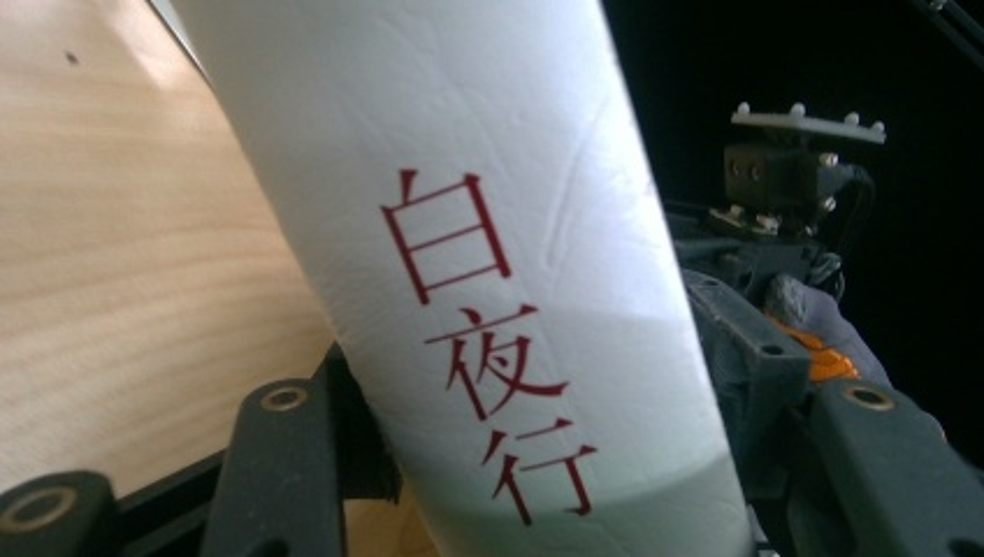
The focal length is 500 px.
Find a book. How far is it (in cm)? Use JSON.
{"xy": [488, 288], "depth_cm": 6.1}
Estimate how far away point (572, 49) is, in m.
0.055
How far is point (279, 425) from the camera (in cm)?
6.4
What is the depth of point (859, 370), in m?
0.215
